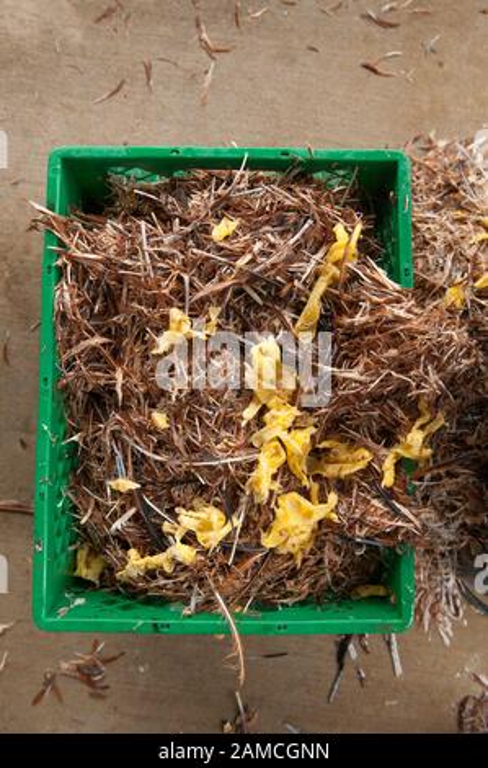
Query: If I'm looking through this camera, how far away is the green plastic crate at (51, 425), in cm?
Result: About 114.7 centimetres
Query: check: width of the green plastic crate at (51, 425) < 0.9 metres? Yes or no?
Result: Yes
